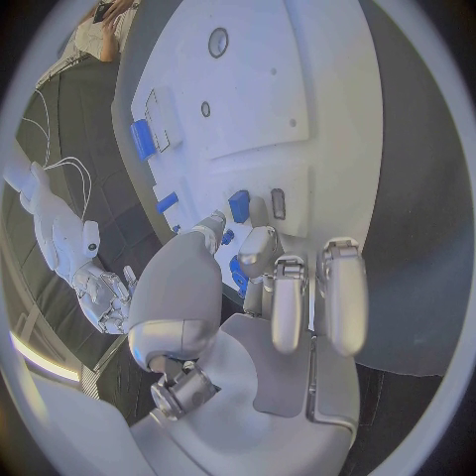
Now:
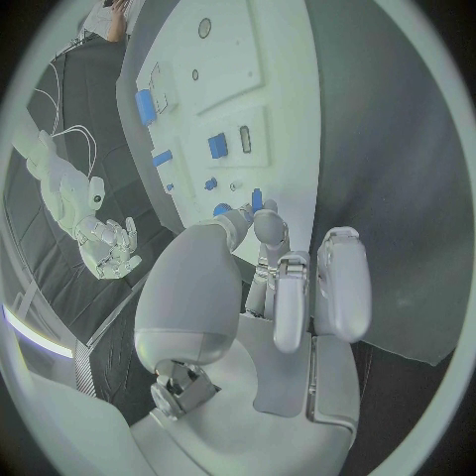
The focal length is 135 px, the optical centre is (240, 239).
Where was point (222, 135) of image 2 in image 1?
[246, 193]
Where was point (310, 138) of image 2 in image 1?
[359, 214]
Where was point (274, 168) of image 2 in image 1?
[310, 237]
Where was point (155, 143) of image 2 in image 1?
[156, 178]
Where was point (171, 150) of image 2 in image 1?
[176, 192]
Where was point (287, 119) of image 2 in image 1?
[334, 189]
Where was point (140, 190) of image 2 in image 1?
[142, 214]
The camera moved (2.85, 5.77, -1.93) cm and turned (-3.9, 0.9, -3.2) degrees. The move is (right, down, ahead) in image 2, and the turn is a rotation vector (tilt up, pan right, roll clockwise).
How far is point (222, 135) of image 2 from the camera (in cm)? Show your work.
Same point in image 1: (246, 193)
Lens distortion: too large to triangulate
Depth: about 14.5 cm
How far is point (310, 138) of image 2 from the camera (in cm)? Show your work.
Same point in image 1: (359, 214)
Lens distortion: too large to triangulate
Depth: about 10.0 cm
